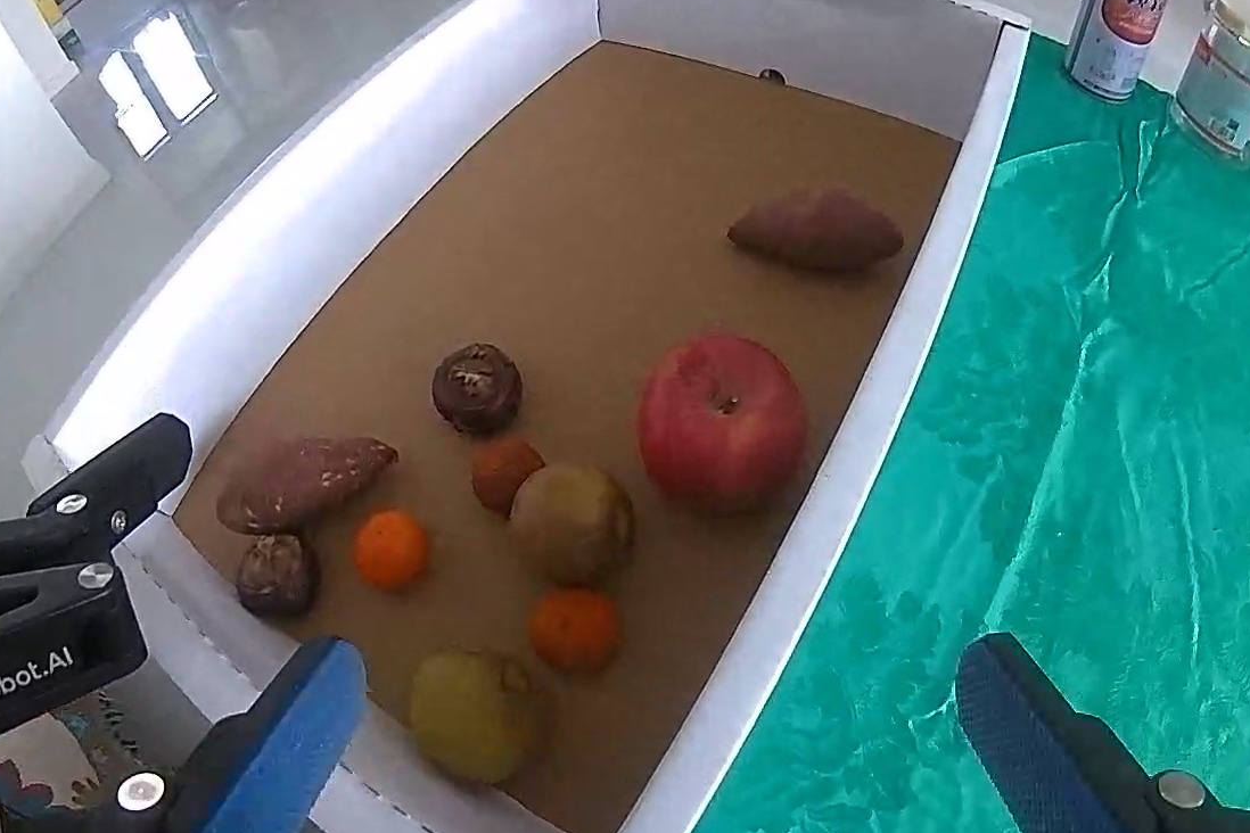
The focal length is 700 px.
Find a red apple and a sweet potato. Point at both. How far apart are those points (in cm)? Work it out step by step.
Red apple: at (724, 427), depth ≈ 25.8 cm
Sweet potato: at (831, 231), depth ≈ 33.0 cm
Difference in the image plane ≈ 11.6 cm
Depth difference = 33.0 - 25.8 = 7.2 cm
Total distance = sqrt(difference in the image plane^2 + depth difference^2) = sqrt(11.6^2 + 7.2^2) = 13.7 cm
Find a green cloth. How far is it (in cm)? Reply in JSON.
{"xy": [1186, 452], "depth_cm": 29.0}
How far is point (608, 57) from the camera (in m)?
0.46
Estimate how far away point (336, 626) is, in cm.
28.5
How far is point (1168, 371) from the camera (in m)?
0.31
